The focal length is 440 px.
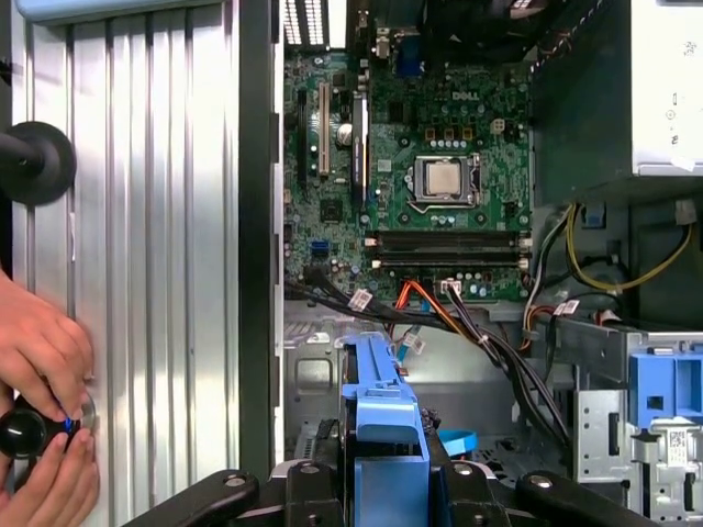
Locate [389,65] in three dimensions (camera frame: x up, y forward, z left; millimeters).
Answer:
(200, 425, -37)

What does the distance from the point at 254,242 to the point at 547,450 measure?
33.6cm

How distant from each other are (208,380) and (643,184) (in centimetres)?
41.9

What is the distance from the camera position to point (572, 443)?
1.023ft

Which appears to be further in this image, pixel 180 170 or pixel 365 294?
pixel 180 170

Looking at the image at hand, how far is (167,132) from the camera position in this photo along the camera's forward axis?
438mm

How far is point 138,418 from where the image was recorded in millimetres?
438

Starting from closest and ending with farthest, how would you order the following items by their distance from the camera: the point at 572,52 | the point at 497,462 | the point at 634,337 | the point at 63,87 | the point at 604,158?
1. the point at 634,337
2. the point at 604,158
3. the point at 572,52
4. the point at 497,462
5. the point at 63,87

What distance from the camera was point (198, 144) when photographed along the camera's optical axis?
43.8 centimetres

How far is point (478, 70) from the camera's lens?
16.85 inches

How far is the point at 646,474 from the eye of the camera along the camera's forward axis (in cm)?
28.5

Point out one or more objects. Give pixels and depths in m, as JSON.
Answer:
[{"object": "ribbed worktop", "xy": [144, 276], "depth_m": 0.437}]

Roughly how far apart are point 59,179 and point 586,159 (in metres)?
0.486

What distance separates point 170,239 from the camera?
0.438 meters

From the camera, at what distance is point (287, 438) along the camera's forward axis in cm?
43.1

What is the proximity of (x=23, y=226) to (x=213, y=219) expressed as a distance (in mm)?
191

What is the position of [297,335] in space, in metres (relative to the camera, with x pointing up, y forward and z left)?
(-0.050, 0.322, 0.040)

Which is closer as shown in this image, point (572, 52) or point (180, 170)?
point (572, 52)
